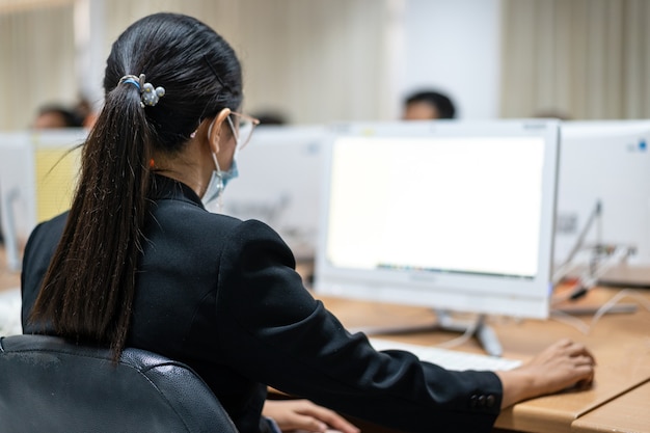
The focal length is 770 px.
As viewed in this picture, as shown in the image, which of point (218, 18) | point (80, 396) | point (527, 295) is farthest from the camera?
point (218, 18)

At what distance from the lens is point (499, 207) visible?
1515 millimetres

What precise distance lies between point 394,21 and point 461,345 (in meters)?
3.45

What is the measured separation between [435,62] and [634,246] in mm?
2961

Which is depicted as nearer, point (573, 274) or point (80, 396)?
point (80, 396)

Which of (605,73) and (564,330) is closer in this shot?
(564,330)

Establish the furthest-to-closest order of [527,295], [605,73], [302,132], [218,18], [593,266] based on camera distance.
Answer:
[218,18] → [605,73] → [302,132] → [593,266] → [527,295]

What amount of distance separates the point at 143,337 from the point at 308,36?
13.5ft

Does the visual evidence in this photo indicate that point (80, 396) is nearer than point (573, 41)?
Yes

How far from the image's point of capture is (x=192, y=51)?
104 cm

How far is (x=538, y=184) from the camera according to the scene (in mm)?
1482

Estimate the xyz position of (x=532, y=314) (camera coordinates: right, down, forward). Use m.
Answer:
(0.40, 0.19, 1.48)

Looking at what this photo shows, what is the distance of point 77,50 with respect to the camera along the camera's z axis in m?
5.77

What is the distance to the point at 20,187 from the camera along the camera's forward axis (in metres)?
2.52

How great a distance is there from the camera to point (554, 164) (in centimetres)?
147

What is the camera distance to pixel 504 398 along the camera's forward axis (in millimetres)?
1131

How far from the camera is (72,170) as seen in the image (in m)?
1.18

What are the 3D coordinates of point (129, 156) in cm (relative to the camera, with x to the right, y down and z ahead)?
(-25, -8, 97)

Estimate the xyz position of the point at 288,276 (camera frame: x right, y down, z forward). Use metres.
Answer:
(-0.05, 0.08, 0.97)

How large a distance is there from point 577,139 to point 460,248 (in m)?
0.46

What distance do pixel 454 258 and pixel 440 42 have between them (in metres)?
3.24

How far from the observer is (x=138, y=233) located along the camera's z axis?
0.96 m

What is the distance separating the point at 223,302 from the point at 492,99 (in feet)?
12.3
